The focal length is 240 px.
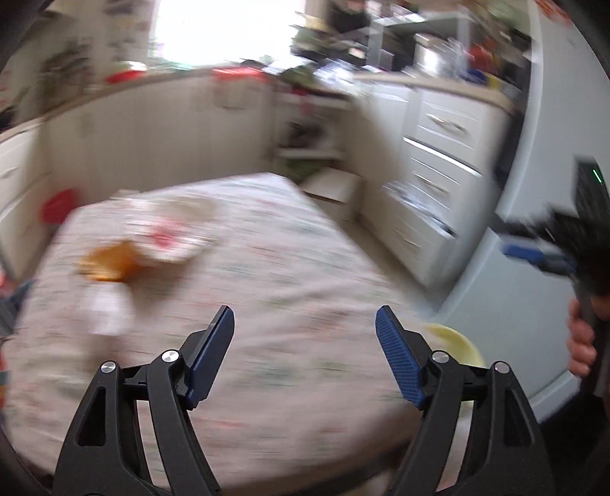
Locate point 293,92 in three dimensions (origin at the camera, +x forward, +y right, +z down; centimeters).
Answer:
(91.1, -4.7, -71.6)

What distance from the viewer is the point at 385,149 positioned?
911 mm

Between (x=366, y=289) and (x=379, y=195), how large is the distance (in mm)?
859

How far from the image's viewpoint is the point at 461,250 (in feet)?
2.302

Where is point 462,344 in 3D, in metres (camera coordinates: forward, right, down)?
(0.390, 0.344, 0.208)

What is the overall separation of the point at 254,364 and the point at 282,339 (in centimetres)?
3.5

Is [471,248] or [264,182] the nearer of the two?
[264,182]

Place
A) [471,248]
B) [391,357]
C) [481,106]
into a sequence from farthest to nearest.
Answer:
[471,248] > [481,106] > [391,357]

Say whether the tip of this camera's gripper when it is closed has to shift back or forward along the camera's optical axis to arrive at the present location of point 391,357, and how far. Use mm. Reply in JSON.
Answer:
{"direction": "back", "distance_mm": 41}

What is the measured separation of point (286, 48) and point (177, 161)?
1.108 metres

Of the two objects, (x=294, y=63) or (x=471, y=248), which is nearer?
(x=471, y=248)

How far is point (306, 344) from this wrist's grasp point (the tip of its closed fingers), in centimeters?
7.6

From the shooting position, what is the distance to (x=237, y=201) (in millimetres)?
396

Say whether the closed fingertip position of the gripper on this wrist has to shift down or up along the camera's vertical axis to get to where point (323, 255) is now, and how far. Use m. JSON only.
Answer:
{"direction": "up", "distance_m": 0.026}

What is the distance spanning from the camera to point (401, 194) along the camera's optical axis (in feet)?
2.729

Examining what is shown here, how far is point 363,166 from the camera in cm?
108.4

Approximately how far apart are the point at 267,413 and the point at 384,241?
0.926 metres

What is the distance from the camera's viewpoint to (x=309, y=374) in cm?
16.6

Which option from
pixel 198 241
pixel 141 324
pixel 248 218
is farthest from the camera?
pixel 248 218

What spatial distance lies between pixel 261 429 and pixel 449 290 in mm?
990

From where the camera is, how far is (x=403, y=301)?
0.772 ft

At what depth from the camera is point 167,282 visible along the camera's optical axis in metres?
0.231

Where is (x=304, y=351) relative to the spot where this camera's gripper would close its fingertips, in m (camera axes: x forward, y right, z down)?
(0.053, 0.001, 0.052)

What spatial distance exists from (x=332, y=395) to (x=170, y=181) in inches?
54.65

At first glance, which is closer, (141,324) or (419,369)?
(419,369)

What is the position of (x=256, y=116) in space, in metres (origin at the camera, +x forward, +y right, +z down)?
(1.130, -0.260, -0.725)

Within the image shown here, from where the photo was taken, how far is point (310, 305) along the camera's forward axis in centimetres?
22.8
